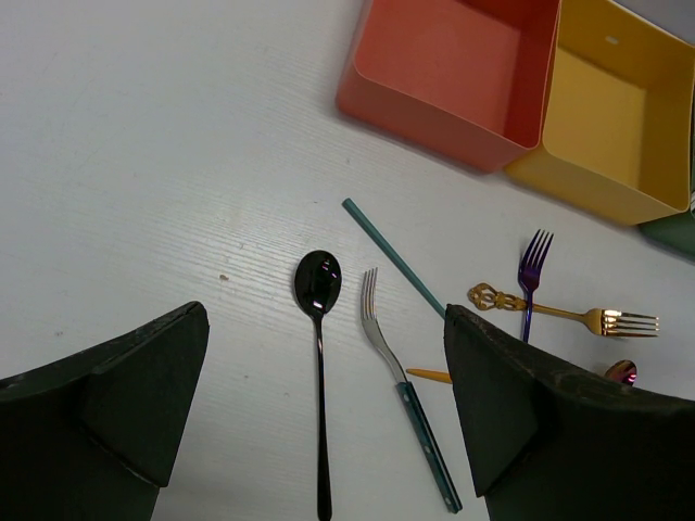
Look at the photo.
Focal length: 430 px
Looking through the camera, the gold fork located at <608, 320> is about 43 cm away.
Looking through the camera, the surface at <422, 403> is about 37 cm away.
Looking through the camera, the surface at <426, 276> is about 39 cm away.
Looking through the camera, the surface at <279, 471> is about 32 cm away.
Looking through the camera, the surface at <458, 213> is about 41 cm away.
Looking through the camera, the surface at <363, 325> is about 36 cm away.
